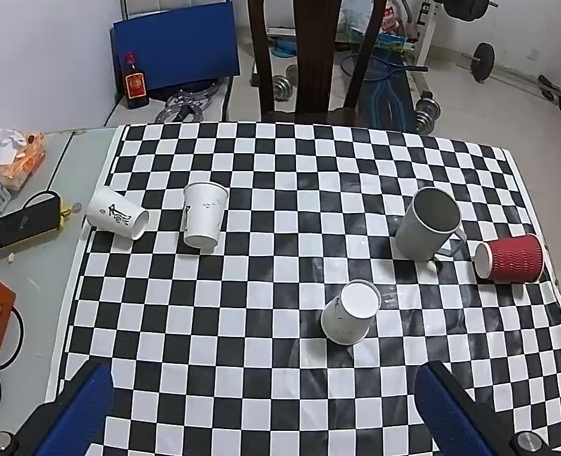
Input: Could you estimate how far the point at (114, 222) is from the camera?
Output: 0.526 m
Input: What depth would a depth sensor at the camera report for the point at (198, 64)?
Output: 1.185 m
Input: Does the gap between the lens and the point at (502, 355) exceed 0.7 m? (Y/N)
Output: N
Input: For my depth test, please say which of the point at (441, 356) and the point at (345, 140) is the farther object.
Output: the point at (345, 140)
